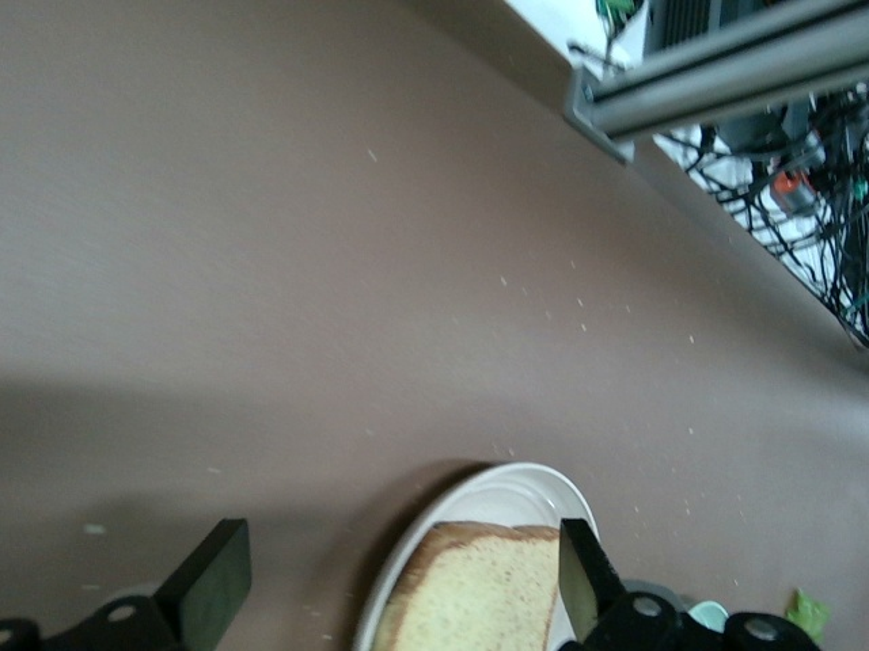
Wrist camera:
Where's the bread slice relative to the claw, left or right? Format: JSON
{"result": "right"}

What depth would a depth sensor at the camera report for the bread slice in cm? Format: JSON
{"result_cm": 28.3}

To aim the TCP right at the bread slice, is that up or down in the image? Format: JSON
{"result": "down"}

